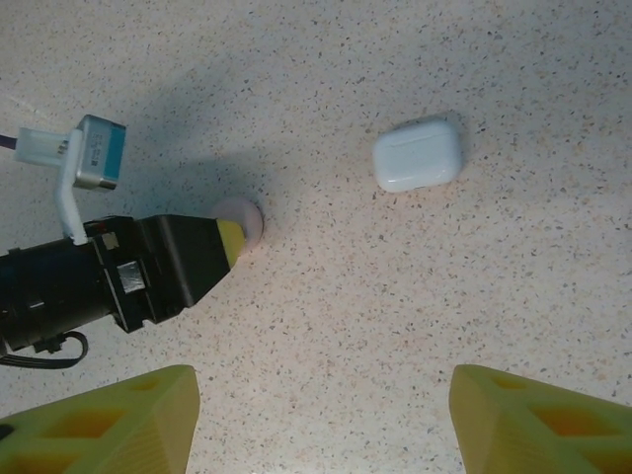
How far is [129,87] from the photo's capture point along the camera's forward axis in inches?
15.97

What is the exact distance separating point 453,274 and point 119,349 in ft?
1.00

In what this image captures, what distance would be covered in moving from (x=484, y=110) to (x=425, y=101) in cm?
4.2

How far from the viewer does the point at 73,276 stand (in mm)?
216

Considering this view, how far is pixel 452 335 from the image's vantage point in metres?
0.26

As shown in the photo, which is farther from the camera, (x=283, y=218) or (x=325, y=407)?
(x=283, y=218)

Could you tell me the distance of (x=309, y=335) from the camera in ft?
0.96

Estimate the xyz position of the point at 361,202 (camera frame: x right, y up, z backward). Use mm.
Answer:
(34, 29, -293)

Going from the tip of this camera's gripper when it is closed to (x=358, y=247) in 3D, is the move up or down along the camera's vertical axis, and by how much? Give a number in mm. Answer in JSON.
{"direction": "up", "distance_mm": 30}

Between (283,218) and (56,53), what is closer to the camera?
(283,218)

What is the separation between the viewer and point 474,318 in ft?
0.83

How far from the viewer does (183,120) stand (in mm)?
371

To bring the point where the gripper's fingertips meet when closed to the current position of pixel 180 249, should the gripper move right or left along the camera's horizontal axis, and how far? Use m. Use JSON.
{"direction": "left", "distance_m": 0.084}

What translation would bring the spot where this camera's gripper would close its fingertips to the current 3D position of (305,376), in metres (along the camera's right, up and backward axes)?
(-0.010, -0.067, -0.196)

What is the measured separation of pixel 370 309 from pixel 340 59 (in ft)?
0.67

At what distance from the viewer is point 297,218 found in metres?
0.31

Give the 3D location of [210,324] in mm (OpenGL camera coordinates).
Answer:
(-90, -70, -326)

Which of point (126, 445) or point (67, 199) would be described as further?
point (67, 199)

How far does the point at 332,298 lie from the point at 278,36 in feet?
0.78

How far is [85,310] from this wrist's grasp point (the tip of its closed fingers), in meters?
0.19

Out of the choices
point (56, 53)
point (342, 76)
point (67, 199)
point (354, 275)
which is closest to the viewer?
point (67, 199)

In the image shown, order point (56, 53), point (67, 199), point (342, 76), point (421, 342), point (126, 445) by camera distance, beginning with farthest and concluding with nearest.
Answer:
point (56, 53), point (342, 76), point (421, 342), point (67, 199), point (126, 445)

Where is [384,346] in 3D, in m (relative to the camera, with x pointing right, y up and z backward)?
(0.047, -0.074, -0.271)

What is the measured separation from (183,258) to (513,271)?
0.21 metres

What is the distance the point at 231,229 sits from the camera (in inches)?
11.09

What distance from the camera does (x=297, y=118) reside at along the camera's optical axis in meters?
0.32

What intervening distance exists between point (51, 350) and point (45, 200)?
0.28 meters
